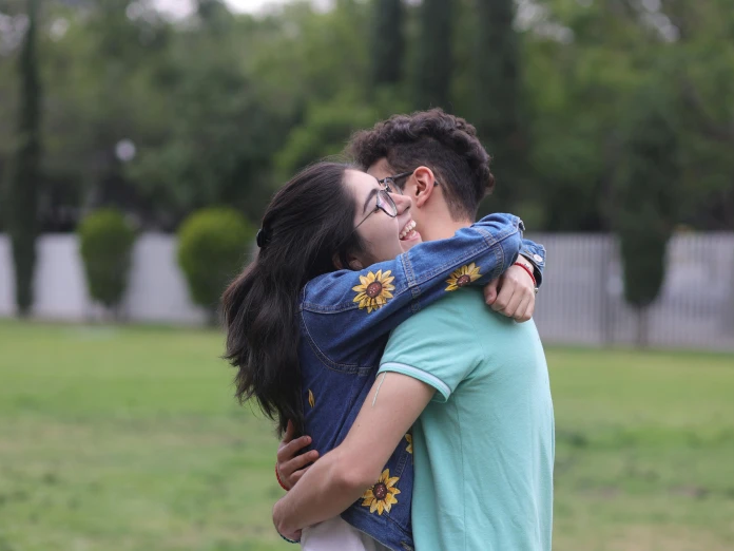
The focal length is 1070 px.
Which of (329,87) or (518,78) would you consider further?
(329,87)

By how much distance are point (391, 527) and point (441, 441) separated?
19 centimetres

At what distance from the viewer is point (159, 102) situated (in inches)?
1511

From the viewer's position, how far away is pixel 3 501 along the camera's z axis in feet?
22.3

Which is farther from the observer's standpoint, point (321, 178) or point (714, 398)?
point (714, 398)

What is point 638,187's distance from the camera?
853 inches

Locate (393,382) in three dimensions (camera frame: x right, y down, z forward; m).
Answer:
(0.05, 0.19, 1.94)

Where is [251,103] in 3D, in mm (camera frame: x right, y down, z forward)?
(-3216, -4773, 29863)

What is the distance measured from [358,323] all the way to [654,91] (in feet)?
70.1

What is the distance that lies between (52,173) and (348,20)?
44.4 feet

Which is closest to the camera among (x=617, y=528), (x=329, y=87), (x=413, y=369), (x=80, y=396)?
(x=413, y=369)

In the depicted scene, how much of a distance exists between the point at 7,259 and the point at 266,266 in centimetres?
3218

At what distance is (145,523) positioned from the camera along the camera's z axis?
6.35 m

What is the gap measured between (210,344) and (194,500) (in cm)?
1373

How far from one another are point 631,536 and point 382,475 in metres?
4.47

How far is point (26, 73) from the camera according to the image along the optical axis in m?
30.5

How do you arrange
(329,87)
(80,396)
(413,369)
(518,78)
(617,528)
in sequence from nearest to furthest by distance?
1. (413,369)
2. (617,528)
3. (80,396)
4. (518,78)
5. (329,87)

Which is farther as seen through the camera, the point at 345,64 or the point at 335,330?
the point at 345,64

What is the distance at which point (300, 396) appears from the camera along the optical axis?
2.17 m

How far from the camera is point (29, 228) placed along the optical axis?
101ft

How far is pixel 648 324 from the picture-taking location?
2177 cm

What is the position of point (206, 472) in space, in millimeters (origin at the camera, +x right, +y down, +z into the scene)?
(-1184, 1448, 7895)

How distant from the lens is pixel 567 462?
823 cm
